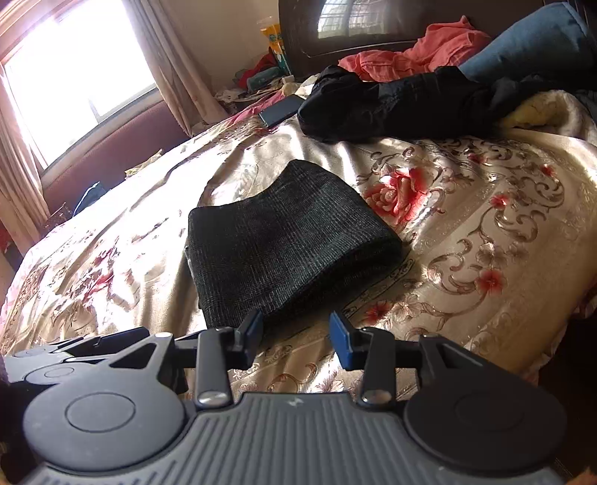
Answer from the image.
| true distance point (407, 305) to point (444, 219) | 108 millimetres. |
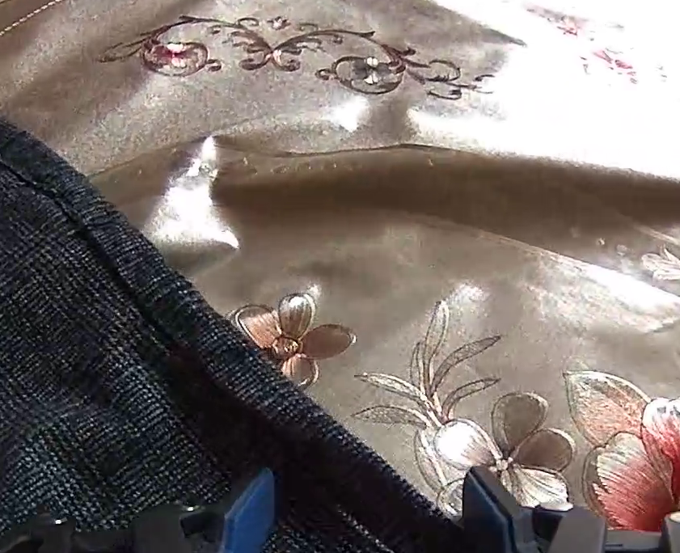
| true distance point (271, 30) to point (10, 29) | 173 millimetres. |
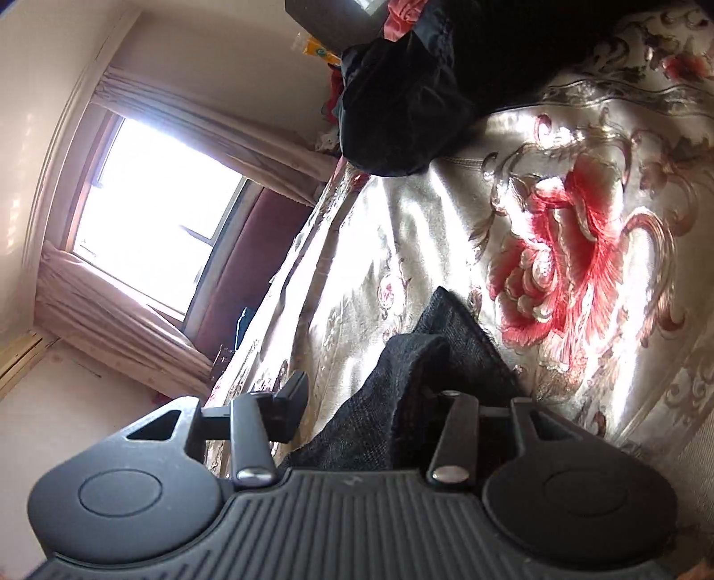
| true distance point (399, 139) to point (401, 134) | 6 millimetres. |
